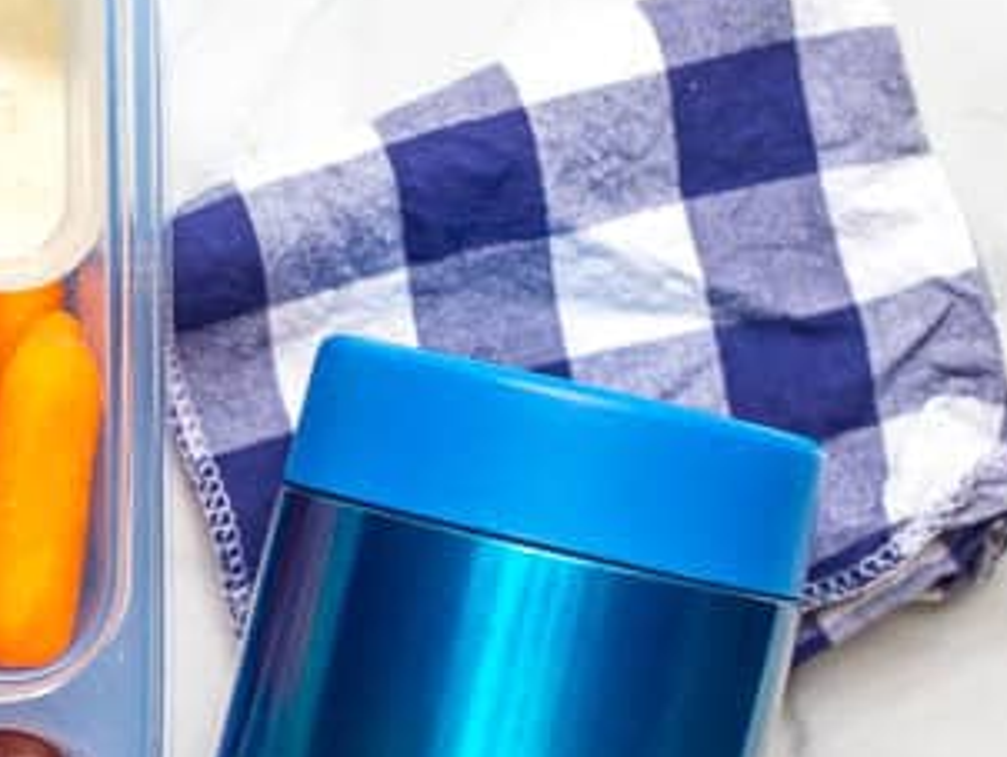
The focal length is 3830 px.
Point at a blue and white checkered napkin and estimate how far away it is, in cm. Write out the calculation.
Position in the image: (645, 265)
Endpoints: (178, 238), (985, 291)
Size in the image = √((985 − 178)² + (291 − 238)²) = 809 px
Physical size ≈ 13.9 cm
Distance from the camera = focal length × physical size ÷ size in the image = 3830 × 13.9 ÷ 809 = 65.8 cm
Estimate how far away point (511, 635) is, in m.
0.60
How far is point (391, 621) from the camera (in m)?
0.61
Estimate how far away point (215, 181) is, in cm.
66.5
